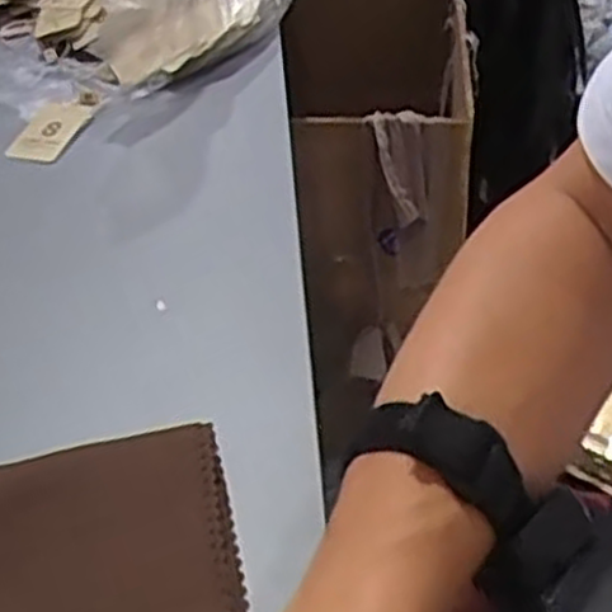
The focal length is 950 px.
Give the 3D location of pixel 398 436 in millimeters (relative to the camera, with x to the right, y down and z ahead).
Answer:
(30, 43, 320)

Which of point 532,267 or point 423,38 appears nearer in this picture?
point 532,267

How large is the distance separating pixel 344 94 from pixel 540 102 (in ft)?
0.913

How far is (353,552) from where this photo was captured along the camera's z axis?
303 mm

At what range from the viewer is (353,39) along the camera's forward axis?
1.313 m

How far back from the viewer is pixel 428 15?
1.386 meters

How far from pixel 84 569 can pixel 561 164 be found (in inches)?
9.76

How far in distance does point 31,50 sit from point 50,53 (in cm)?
2.8

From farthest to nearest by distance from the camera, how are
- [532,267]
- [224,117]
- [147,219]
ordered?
1. [224,117]
2. [147,219]
3. [532,267]

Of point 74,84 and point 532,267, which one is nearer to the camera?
point 532,267

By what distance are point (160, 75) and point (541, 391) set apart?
424mm

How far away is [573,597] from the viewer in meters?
0.305

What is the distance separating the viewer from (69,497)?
39.3cm

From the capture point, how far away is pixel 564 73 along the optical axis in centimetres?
137.4

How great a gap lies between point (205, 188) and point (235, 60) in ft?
0.465

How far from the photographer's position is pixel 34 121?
64.0cm

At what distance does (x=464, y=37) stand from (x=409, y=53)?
333mm

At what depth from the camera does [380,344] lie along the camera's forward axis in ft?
3.543

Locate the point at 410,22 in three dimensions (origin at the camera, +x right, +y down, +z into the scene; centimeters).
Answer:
(15.0, -40.9, 136.7)

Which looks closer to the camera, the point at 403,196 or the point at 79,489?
the point at 79,489

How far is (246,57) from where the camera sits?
699mm

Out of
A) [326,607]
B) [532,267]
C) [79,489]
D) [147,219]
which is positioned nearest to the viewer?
[326,607]

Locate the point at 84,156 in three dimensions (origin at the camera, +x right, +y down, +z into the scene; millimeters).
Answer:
(-147, -99, 618)
